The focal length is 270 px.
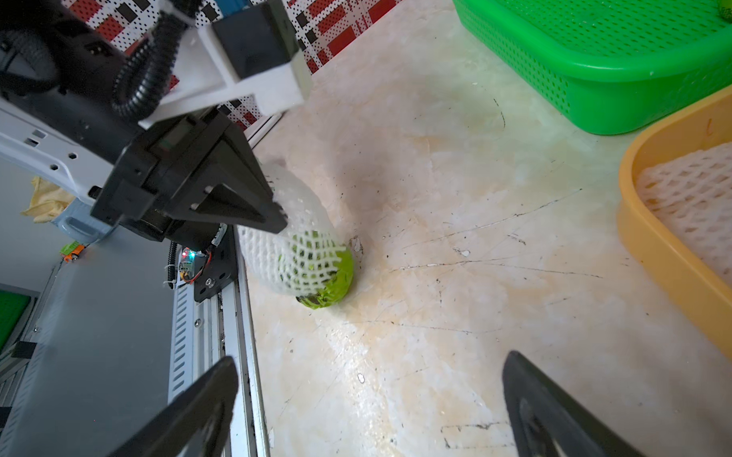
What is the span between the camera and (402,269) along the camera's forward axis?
27.4 cm

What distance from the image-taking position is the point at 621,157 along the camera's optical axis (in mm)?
233

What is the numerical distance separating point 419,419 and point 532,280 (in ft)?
0.45

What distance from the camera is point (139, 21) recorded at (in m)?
0.47

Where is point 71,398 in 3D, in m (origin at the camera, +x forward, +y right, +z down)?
(0.412, -0.448, 0.240)

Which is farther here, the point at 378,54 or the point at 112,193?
the point at 378,54

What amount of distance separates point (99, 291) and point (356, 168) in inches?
22.45

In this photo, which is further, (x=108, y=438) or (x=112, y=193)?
(x=108, y=438)

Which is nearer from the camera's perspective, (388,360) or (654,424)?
(654,424)

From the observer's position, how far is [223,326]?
35.2cm

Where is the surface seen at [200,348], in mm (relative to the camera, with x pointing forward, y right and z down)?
(341, -209, 140)

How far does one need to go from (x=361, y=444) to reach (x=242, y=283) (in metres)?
0.24

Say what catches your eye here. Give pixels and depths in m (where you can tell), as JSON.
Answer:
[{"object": "table", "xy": [455, 193], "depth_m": 0.287}, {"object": "white foam net", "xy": [284, 251]}]

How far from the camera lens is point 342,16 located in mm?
579

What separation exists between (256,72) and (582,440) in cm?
17.5

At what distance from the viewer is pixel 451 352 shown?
22.3 centimetres

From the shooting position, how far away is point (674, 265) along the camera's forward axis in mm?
154

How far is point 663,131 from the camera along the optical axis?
6.63 inches
